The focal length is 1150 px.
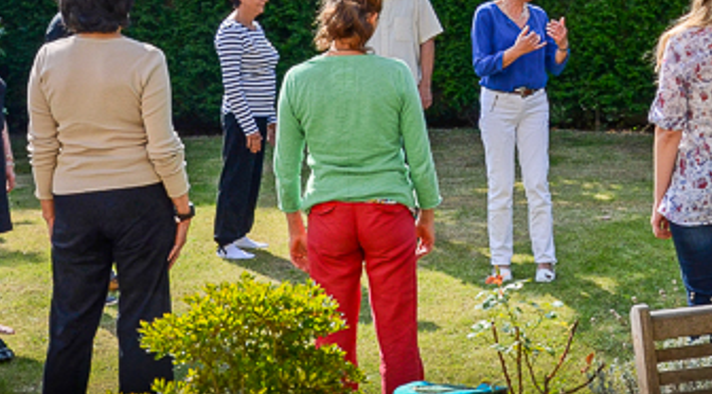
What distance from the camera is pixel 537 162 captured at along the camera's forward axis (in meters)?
6.63

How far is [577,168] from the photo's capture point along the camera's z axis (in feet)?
35.7

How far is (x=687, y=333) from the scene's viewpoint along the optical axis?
8.67 feet

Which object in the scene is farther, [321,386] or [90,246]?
[90,246]

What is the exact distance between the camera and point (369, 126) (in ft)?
13.0

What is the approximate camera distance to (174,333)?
314cm

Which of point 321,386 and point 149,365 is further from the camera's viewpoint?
point 149,365

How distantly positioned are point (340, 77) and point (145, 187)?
80 cm

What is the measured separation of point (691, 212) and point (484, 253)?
11.7 ft

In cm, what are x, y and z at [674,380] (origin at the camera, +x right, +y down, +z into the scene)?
(74, 42, 265)

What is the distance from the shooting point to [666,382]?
2.64m

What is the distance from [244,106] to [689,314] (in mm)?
4992

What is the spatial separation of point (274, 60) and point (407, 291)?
3.76m

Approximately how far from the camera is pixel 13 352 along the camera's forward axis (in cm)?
578

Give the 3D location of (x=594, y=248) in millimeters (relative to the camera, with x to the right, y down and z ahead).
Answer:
(1579, 344, 7579)

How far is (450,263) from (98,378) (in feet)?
8.91

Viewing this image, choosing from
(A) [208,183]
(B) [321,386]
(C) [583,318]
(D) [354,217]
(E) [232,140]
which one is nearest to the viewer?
(B) [321,386]

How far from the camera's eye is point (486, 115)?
21.9 feet

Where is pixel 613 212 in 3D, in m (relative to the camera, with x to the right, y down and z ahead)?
(1.98, 0.12, 8.80)

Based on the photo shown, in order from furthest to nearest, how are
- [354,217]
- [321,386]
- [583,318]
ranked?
[583,318] → [354,217] → [321,386]

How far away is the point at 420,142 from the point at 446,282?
2966 mm

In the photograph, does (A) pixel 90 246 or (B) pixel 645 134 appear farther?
(B) pixel 645 134

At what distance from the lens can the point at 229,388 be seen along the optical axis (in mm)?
3132
